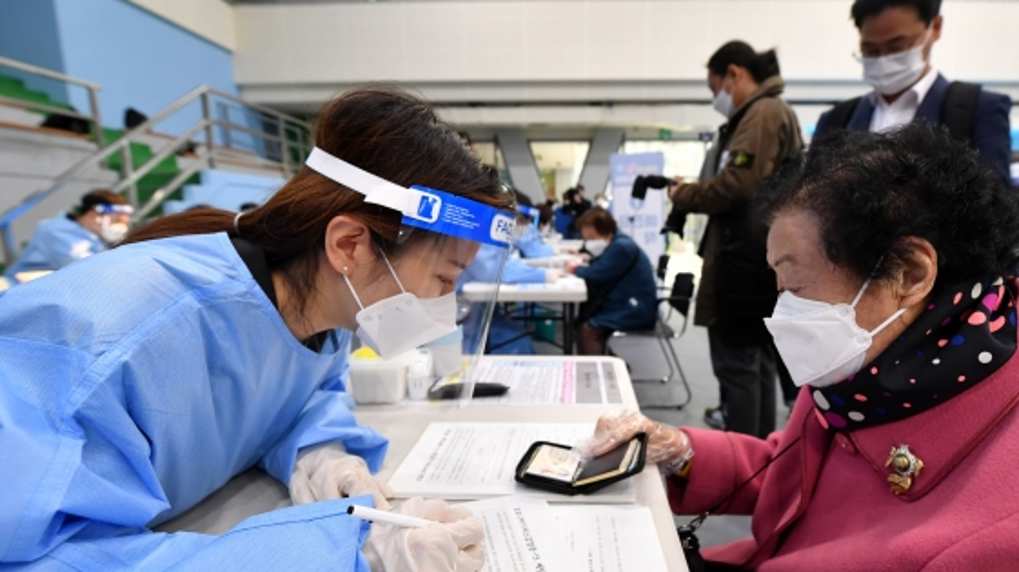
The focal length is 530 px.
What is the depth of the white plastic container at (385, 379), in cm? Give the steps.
Edge pixels: (352, 354), (422, 354)
True size ≈ 16.7 cm
Size in the image = 422 − 352 = 70 px
Distance from the camera = focal length × true size / size in the image = 530 × 16.7 / 70 = 126.4 cm
